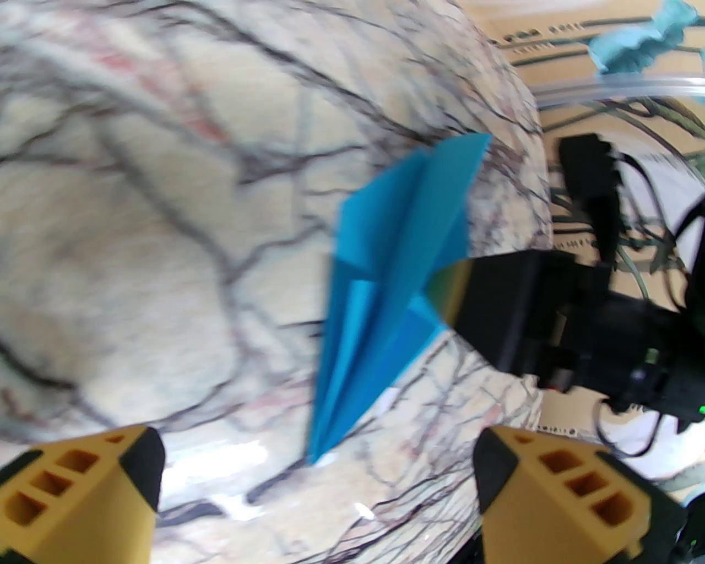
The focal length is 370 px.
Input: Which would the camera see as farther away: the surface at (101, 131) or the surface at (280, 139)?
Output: the surface at (280, 139)
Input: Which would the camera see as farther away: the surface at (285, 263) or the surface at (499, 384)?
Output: the surface at (499, 384)
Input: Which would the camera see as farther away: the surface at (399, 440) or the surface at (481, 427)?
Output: the surface at (481, 427)
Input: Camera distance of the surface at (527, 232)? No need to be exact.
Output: approx. 426 millimetres
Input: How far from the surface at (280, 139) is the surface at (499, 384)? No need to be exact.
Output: approx. 355 millimetres
